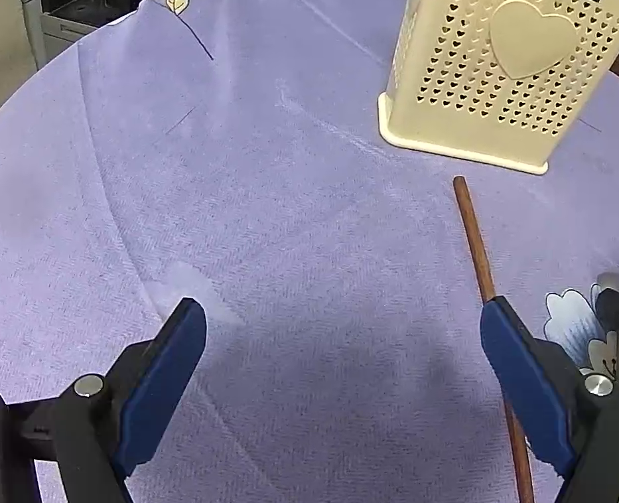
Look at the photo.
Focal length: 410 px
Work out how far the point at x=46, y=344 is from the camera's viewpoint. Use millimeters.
153 millimeters
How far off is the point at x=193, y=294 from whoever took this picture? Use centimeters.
17.9 centimeters
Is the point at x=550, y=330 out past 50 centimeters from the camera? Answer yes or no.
no
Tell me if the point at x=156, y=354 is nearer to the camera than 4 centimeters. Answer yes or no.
no
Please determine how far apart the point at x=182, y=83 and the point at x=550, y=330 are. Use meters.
0.285 meters
